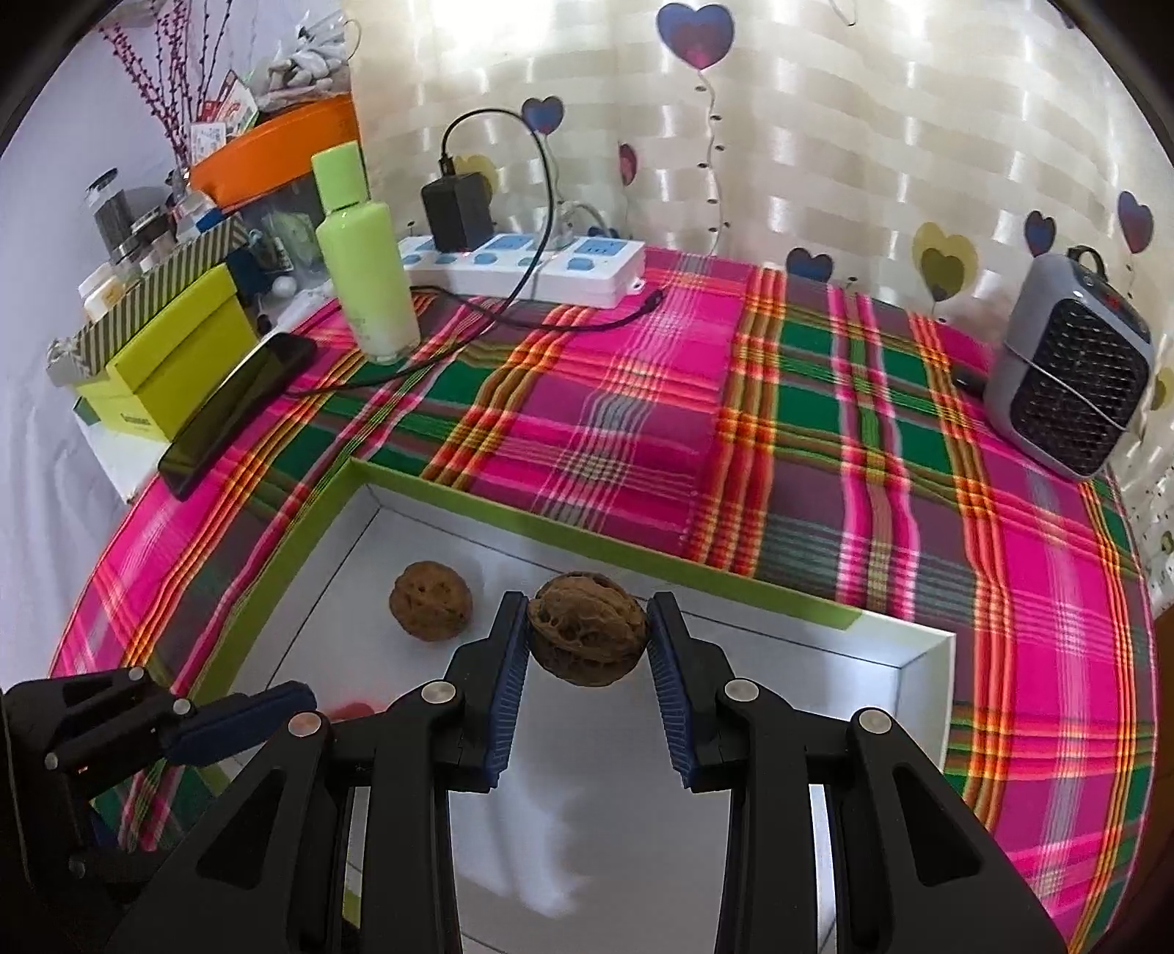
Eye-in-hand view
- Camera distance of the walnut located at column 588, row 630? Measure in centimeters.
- 10.3cm.
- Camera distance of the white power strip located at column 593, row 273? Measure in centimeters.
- 28.0cm.
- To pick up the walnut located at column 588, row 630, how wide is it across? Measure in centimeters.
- 3.0cm.
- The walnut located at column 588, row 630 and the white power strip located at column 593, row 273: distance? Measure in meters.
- 0.253m.
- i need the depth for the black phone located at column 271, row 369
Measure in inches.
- 10.8in.
